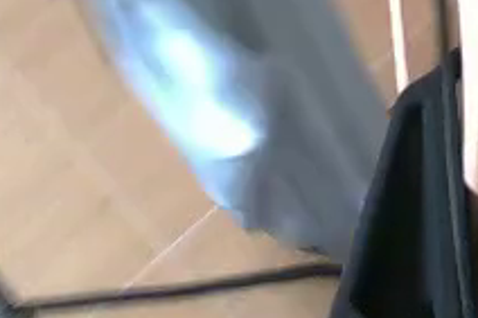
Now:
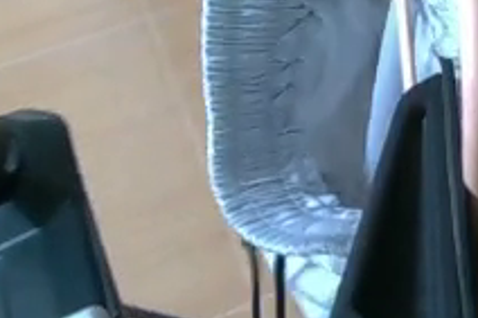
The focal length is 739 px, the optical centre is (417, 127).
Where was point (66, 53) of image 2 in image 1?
out of view
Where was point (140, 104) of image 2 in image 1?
out of view
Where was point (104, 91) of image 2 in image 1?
out of view
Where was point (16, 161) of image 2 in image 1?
out of view
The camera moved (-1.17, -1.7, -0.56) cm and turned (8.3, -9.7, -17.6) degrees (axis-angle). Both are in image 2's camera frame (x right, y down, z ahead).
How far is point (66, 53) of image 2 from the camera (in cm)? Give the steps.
Same point in image 1: out of view, so can't triangulate
Depth ≈ 163.0 cm
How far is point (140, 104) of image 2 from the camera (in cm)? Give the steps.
Same point in image 1: out of view, so can't triangulate
Depth ≈ 150.3 cm
